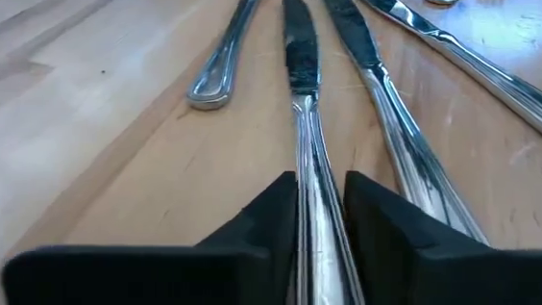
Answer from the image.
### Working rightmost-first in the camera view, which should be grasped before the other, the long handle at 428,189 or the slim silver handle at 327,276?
the long handle

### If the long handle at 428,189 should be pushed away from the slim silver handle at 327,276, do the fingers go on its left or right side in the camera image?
left

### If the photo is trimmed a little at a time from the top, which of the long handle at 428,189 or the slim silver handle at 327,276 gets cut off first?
the long handle

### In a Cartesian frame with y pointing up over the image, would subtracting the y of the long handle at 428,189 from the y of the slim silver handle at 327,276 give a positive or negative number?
negative

